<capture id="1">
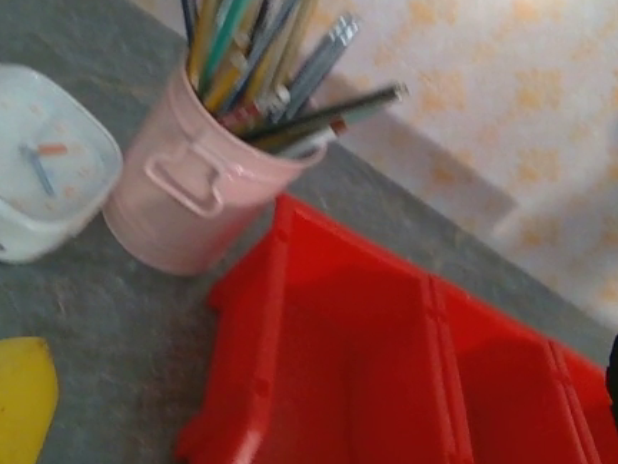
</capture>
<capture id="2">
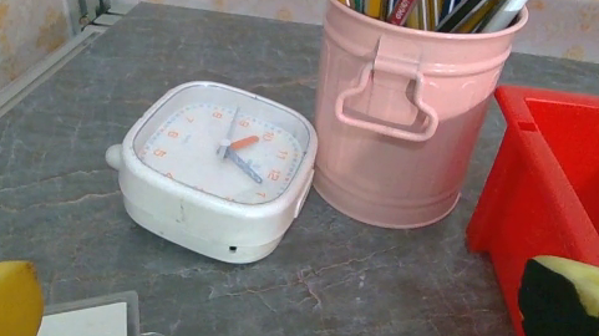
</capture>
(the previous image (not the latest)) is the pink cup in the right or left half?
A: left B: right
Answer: A
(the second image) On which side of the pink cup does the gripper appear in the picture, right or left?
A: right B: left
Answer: B
